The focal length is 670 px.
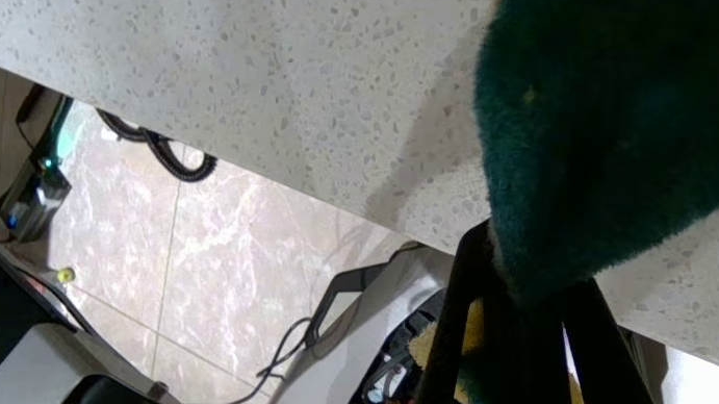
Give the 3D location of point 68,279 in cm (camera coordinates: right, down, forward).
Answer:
(-72.0, 20.0, 176.9)

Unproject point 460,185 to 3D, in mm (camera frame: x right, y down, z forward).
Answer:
(40, -6, 264)

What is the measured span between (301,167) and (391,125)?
1.93 inches

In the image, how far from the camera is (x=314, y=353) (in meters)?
1.085

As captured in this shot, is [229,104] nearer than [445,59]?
No

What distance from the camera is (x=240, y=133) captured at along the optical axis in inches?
12.53

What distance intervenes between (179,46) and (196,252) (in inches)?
49.94

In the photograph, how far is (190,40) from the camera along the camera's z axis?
0.327 meters

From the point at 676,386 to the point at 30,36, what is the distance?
1.030m

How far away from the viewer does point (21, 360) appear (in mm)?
447

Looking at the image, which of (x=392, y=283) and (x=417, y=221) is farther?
(x=392, y=283)

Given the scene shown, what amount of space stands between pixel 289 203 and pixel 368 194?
1.136 metres

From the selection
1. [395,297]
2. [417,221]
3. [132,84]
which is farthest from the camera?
[395,297]

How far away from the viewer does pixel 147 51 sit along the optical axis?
342 mm

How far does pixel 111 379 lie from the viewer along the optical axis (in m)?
0.438

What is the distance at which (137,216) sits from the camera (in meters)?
1.632

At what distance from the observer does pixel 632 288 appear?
23.4 centimetres

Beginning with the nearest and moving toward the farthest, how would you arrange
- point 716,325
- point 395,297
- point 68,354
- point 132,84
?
1. point 716,325
2. point 132,84
3. point 68,354
4. point 395,297

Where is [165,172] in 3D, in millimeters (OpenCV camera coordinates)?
(-423, -60, 1574)

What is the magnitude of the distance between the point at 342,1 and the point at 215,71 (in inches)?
2.89

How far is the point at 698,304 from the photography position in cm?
22.2

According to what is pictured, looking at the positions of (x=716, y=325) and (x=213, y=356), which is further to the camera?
(x=213, y=356)

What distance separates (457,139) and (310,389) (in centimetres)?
90.2
